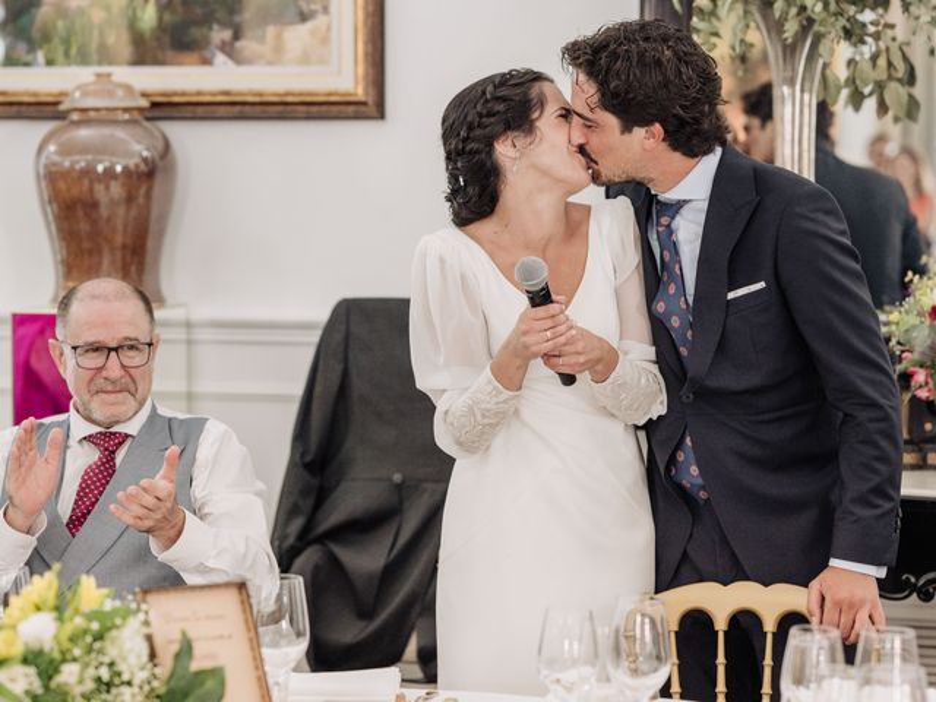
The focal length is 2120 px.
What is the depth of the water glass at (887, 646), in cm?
234.2
